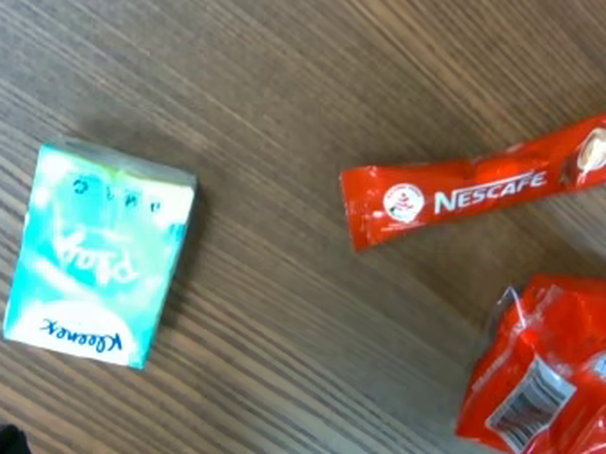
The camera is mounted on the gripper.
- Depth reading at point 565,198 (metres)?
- 0.243m
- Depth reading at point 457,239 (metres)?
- 0.243m
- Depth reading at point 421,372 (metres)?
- 0.261m
